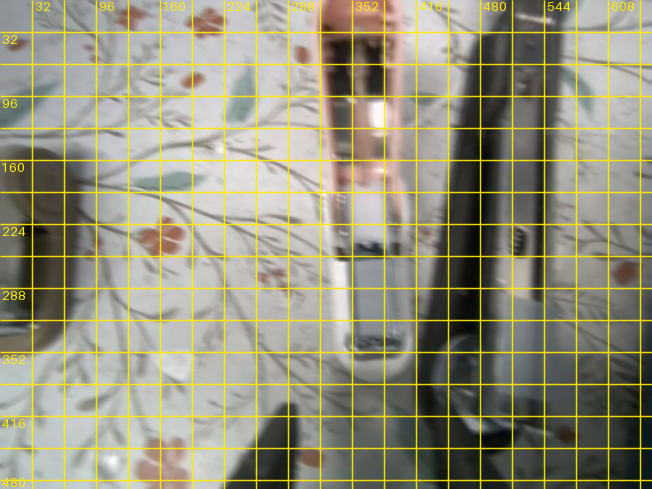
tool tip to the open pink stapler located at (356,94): 8.7 cm.
